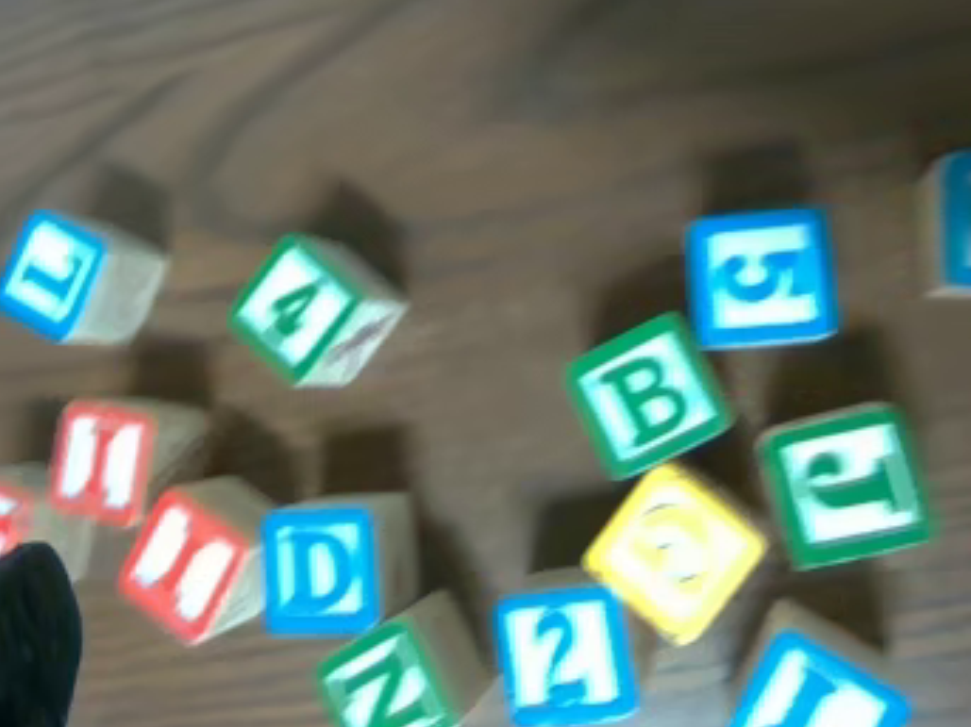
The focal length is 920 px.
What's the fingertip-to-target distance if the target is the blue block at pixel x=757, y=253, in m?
0.136 meters
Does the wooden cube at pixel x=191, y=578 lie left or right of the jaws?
left
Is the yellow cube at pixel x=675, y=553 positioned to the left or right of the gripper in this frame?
right
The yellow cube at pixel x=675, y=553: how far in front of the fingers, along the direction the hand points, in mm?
91 millimeters
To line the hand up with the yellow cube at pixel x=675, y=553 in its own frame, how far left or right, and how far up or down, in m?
0.037 meters right / 0.077 meters down
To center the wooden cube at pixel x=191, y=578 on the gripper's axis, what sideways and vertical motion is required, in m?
0.085 meters left / 0.105 meters down
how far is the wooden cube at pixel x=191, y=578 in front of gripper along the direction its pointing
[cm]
11.2 centimeters
